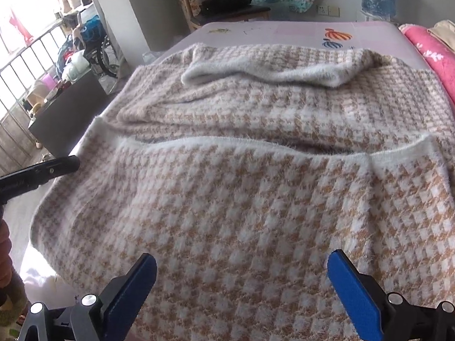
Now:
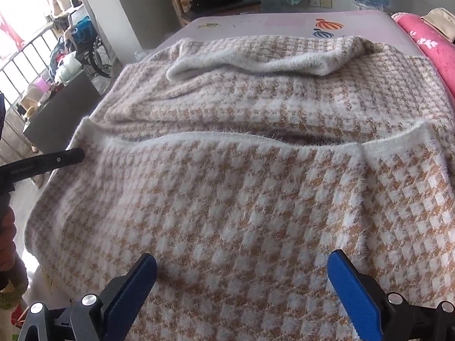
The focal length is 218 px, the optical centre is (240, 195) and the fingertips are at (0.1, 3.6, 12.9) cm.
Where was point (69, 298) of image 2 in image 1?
[75, 295]
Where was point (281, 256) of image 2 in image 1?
[294, 257]
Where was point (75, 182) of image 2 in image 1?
[85, 180]
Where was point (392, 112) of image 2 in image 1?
[399, 124]
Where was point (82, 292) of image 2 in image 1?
[92, 289]
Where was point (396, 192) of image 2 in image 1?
[401, 201]
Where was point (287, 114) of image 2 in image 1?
[301, 123]
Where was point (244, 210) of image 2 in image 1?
[259, 213]
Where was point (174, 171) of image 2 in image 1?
[192, 174]
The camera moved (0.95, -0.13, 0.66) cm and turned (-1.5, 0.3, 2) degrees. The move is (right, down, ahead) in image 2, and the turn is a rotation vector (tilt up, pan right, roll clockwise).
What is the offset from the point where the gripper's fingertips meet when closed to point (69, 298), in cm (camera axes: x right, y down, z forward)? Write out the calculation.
In image 1: (75, 295)
Lens distortion: too large to triangulate
Depth ≈ 12.7 cm
Right of the camera ≈ -14.7 cm
Down from the camera ≈ 8.8 cm
From the fingertips = (right, down, depth) − fingertips = (-14.7, 8.8, 12.7) − (0.1, 3.6, 12.9) = (-14.8, 5.2, -0.2) cm
Between the fingers? no
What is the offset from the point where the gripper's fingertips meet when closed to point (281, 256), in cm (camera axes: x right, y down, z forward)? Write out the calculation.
In image 1: (294, 257)
Lens distortion: too large to triangulate
Depth ≈ 11.6 cm
Right of the camera = (x − centre x) × depth ÷ focal length = (281 − 240) × 11.6 ÷ 218 = 2.2 cm
Down from the camera = (y − centre y) × depth ÷ focal length = (256 − 195) × 11.6 ÷ 218 = 3.2 cm
From the fingertips = (right, down, depth) − fingertips = (2.2, 3.2, 11.6) − (0.1, 3.6, 12.9) = (2.1, -0.4, -1.3) cm
Between the fingers? maybe
